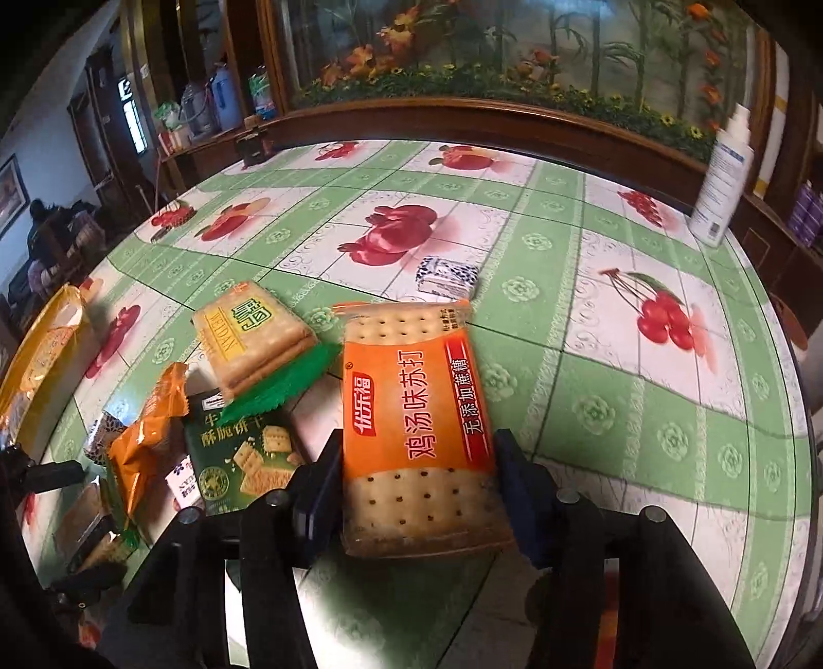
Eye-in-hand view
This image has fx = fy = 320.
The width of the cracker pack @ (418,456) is 5.4 centimetres.
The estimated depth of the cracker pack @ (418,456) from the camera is 10.6 centimetres.
